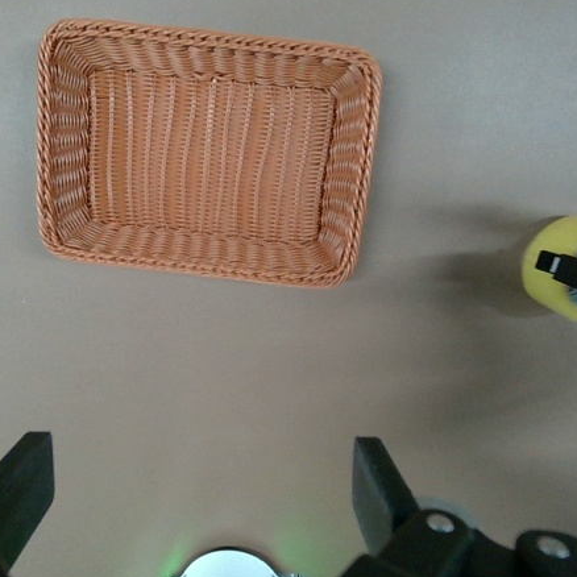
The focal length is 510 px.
Figure out the length of the brown wicker basket at (203, 153). (in centimeters)

34.1

What does the brown wicker basket at (203, 153) measure across (centimeters)?

24.3

What distance separates the brown wicker basket at (203, 153) from the camera (centimeters)?

57.8

